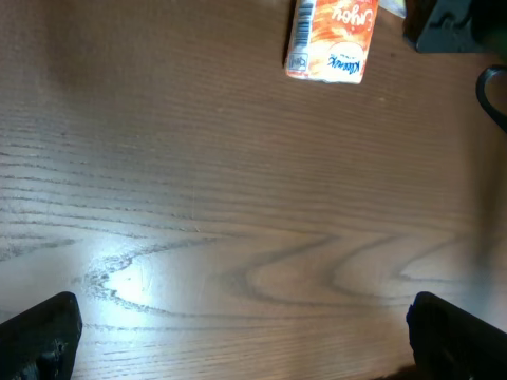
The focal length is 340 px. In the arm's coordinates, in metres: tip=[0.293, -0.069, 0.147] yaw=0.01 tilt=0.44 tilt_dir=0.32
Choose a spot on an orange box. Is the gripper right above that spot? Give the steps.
Orange box: at (334, 22)
Going straight down, the gripper lands at: (143, 170)
Error right in the picture ≈ 0.121 m
Error up in the picture ≈ 0.095 m
Picture right, in the arm's axes = (cos(yaw), sin(yaw)) = (cos(0.01), sin(0.01)) = (1.000, 0.010)
Picture up, in the arm's axes = (-sin(yaw), cos(yaw)) = (-0.010, 1.000)
Move = error right × picture right + error up × picture up = 0.121 × (1.000, 0.010) + 0.095 × (-0.010, 1.000) = (0.120, 0.096) m
Goal = tip + move = (0.293, -0.069) + (0.120, 0.096) = (0.413, 0.027) m
Distance to move = √(0.120² + 0.096²) = 0.154 m
Lined up (within 0.02 m)? 0.154 ≥ 0.02, so no
